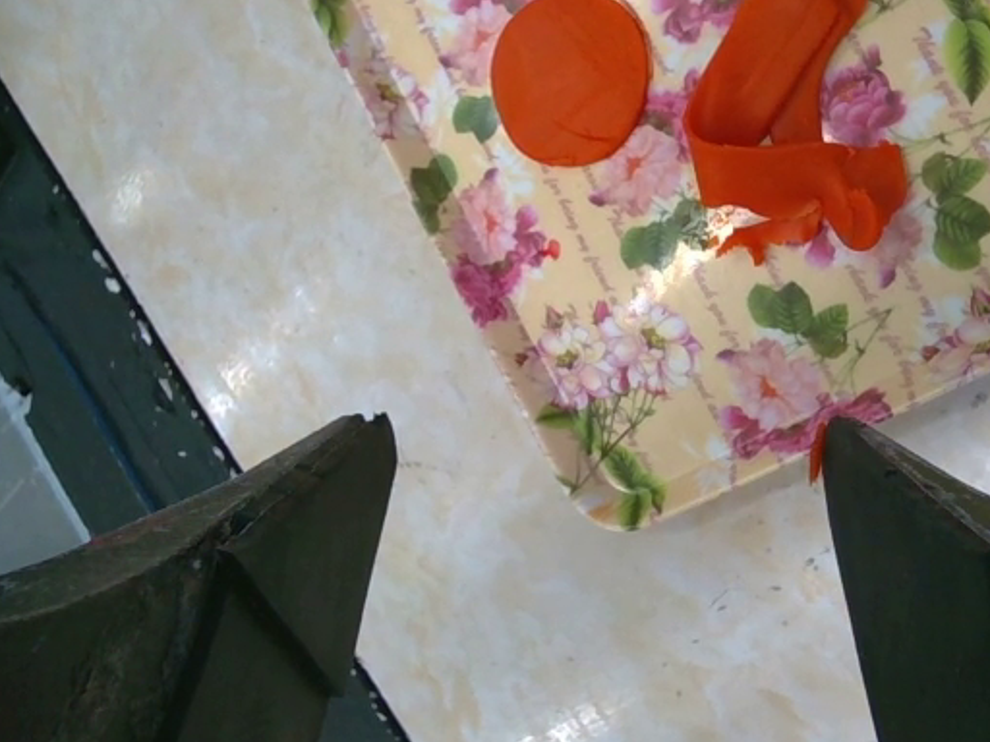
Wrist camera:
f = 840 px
> how far ahead along the gripper direction is the floral tray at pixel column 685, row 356
about 4.2 in
> How far must the arm move sideways so the gripper is aligned with the floral tray?
1.1 in right
